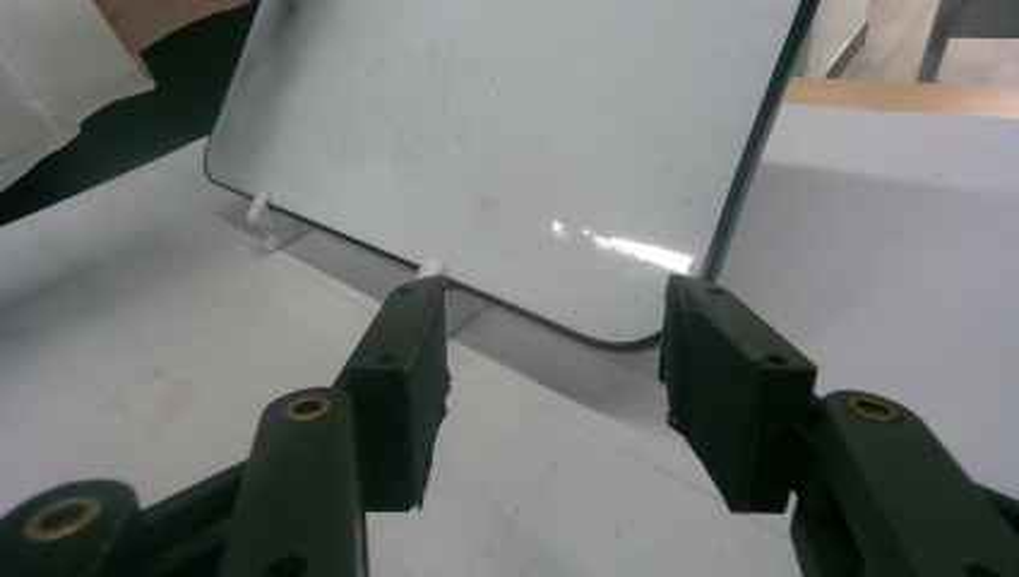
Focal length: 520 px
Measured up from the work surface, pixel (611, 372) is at 0.0 cm.
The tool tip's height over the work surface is 9.4 cm.
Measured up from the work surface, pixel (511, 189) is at 6.2 cm.
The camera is 17.2 cm above the work surface.
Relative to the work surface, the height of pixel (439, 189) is 5.6 cm.
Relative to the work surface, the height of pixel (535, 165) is 7.0 cm.
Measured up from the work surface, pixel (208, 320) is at 0.0 cm.
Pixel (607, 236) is 5.6 cm above the work surface.
